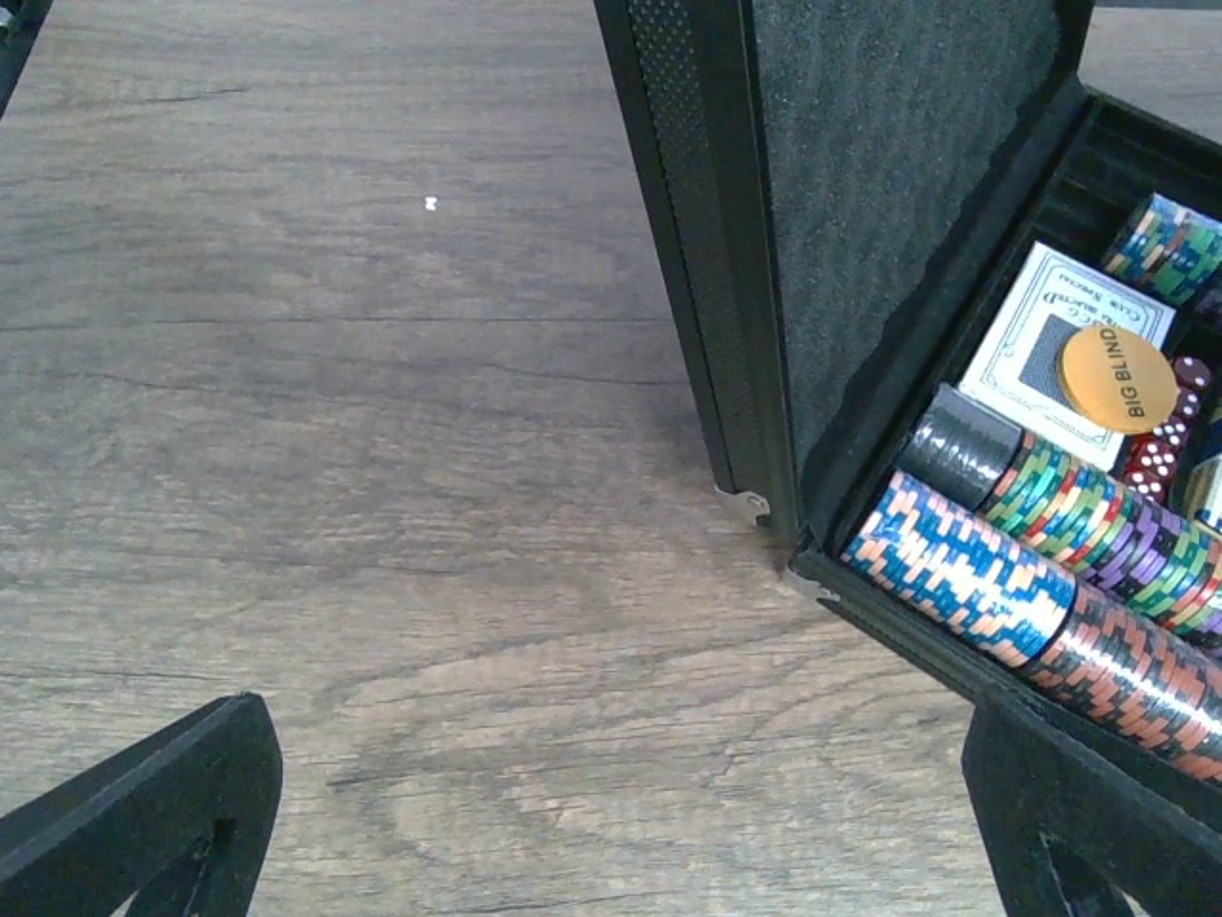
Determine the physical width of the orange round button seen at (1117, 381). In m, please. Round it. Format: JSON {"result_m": 0.05}
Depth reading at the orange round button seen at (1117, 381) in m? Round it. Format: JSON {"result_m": 0.29}
